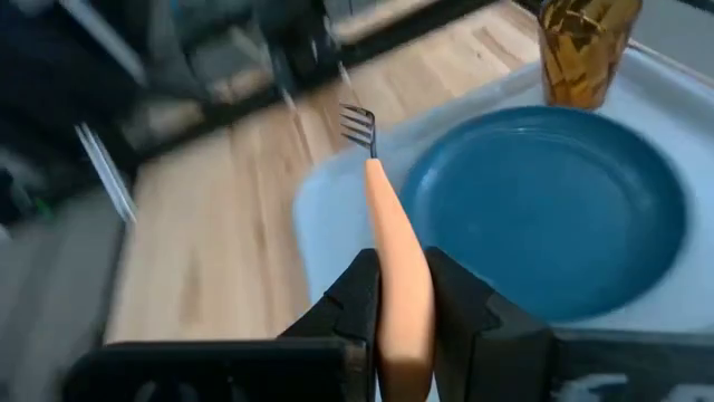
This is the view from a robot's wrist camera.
the depth at the spot at [63, 190] (centimetres)? Spell it out.
Answer:
Sixty-eight centimetres.
Give me the range from the camera to the fork near [379, 191]. Measure in centimetres. Spell it out.
Answer:
Twelve centimetres.
What distance separates the fork near [379, 191] from the spot at [690, 210] (centimetres)? Spell it out.
Answer:
Thirty-two centimetres.
